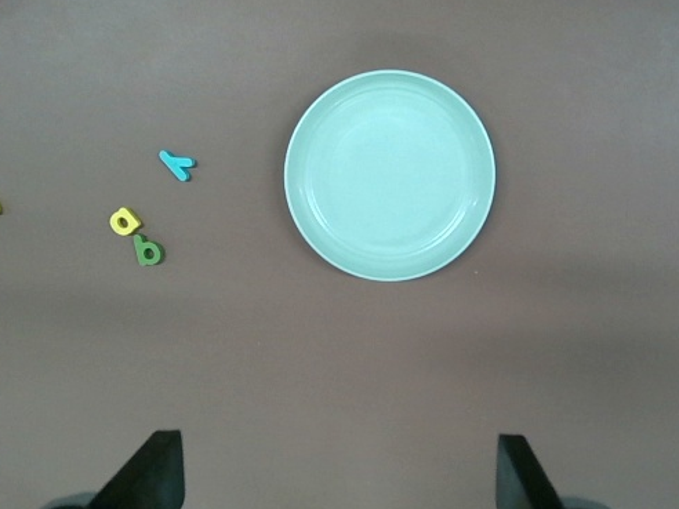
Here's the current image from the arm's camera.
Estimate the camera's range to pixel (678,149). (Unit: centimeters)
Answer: 49.6
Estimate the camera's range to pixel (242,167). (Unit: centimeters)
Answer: 53.7
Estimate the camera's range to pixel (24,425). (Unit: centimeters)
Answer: 62.4
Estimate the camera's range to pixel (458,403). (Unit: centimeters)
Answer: 57.5
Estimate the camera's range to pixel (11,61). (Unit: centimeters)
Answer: 53.2
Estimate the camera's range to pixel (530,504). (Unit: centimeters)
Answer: 11.3
